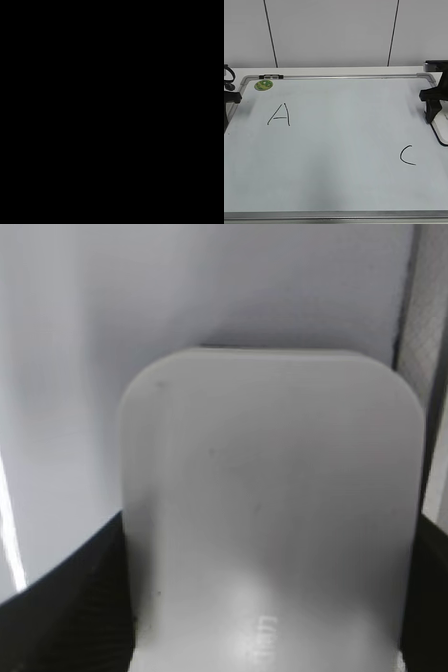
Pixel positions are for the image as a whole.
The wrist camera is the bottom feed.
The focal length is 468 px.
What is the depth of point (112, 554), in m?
0.09
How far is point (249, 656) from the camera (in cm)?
11.1
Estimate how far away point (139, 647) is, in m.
0.11
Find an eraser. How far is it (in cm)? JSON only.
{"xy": [268, 512], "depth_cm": 10.3}
